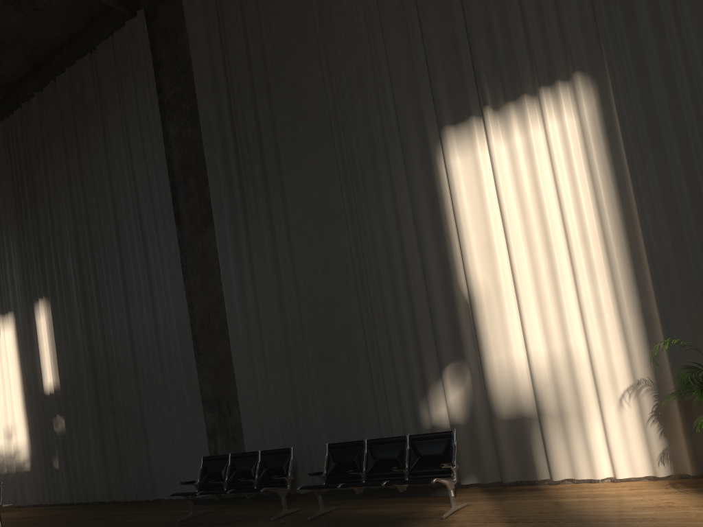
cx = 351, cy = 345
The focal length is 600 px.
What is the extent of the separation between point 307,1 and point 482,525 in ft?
24.4

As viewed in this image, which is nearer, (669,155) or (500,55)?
(669,155)

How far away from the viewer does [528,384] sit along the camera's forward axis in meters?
6.96

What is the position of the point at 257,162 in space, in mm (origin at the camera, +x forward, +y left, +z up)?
(9165, 1434, 2767)

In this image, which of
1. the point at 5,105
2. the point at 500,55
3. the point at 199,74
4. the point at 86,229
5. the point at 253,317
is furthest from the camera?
the point at 5,105

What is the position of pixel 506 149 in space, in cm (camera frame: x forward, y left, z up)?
(704, -182, 228)

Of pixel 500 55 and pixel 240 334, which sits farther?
pixel 240 334

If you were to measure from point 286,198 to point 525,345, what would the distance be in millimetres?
4172

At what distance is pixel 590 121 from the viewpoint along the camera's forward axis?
6459 mm

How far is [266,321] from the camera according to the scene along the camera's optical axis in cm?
915

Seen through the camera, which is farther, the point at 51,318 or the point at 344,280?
the point at 51,318

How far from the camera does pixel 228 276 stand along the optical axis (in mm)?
9641

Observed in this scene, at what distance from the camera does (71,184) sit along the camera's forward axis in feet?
39.8

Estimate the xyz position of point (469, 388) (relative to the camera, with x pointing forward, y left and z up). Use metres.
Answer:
(7.31, -1.43, -0.53)

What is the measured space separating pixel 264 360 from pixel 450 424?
319cm

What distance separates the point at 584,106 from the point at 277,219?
177 inches

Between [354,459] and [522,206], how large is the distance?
358 cm

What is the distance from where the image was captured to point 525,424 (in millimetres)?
6940

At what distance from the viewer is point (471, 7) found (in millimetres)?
7151

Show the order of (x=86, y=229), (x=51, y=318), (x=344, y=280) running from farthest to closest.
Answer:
(x=51, y=318), (x=86, y=229), (x=344, y=280)

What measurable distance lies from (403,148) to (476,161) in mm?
1031

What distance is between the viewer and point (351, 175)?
8.20 meters

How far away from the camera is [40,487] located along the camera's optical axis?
13072mm
